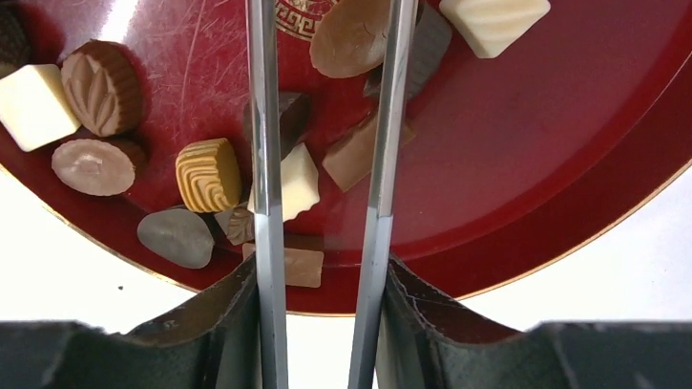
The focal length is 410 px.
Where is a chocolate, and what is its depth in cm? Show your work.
Location: (99, 76)
Endpoints: (85, 44), (119, 133)
Apparent span = √((119 − 85)² + (133 − 44)²) = 95 px
Real span ≈ 3.4 cm
Depth = focal length × real span ÷ apparent span = 410 × 3.4 ÷ 95 = 14.7 cm
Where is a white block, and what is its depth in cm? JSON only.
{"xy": [26, 100], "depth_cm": 15.5}
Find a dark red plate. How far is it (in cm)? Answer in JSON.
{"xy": [562, 126], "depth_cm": 16.9}
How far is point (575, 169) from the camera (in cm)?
17.6
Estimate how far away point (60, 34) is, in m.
0.157
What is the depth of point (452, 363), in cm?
4.8
